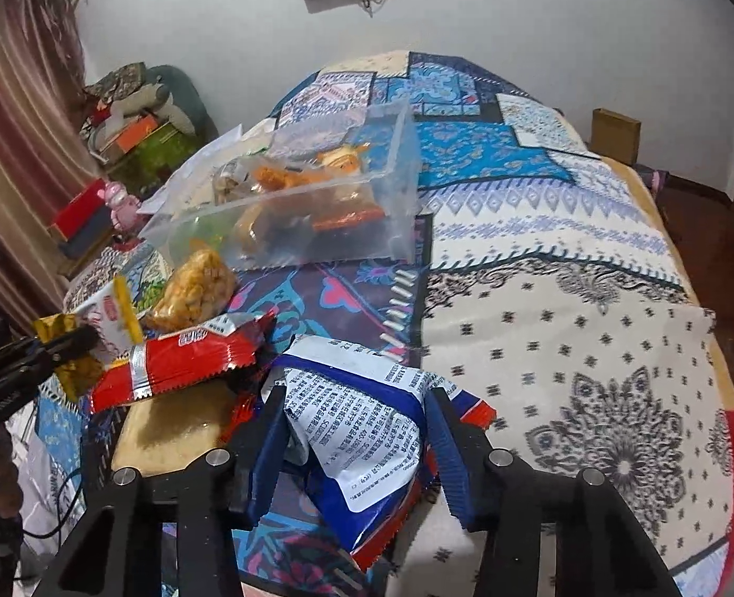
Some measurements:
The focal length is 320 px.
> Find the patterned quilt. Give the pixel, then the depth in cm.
(576,336), 14.9 cm
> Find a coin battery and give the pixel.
Coin battery not visible
